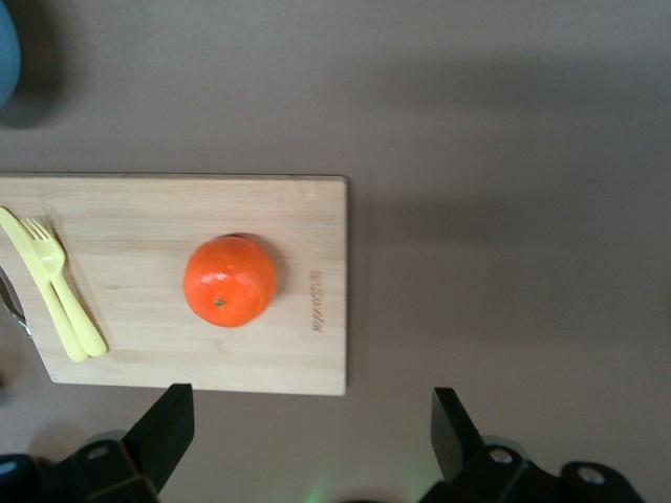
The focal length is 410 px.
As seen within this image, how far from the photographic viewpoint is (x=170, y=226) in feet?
1.165

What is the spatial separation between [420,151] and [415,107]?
1.36 inches

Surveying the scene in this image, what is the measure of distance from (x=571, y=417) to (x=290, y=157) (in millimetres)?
421

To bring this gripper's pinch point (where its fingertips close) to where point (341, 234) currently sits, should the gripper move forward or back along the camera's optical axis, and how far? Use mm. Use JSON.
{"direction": "forward", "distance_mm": 186}

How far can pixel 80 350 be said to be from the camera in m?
0.415

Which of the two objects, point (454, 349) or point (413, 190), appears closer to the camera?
point (413, 190)

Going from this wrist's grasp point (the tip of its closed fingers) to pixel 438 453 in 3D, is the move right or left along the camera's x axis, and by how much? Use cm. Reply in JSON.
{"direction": "right", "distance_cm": 4.4}

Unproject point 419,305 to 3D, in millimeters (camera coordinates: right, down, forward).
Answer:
(79, 48, 395)

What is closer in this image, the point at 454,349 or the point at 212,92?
the point at 212,92

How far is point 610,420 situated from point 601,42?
399mm

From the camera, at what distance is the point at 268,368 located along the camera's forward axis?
42.8 cm

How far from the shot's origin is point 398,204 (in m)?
0.349

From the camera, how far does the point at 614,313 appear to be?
390mm

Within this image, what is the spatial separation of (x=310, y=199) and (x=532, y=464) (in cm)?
26.3

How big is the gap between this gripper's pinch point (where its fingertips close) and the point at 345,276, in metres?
0.212

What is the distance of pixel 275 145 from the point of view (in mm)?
329

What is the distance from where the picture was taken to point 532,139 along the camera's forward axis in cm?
31.9

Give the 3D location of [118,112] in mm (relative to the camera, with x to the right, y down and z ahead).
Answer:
(-176, -115, 323)

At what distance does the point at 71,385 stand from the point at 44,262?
185mm

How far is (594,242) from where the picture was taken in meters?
0.356

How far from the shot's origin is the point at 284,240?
1.169 feet

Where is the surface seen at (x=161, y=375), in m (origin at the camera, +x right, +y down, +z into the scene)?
(-0.192, 0.130, 0.440)

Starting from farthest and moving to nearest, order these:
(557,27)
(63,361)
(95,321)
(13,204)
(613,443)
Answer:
(613,443)
(63,361)
(95,321)
(13,204)
(557,27)

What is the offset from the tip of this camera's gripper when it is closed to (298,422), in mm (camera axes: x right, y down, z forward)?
(-38, 136, 317)

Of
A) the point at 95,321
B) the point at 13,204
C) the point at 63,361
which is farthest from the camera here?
the point at 63,361

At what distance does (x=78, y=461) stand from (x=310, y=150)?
270mm

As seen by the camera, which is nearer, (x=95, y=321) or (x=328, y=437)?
(x=95, y=321)
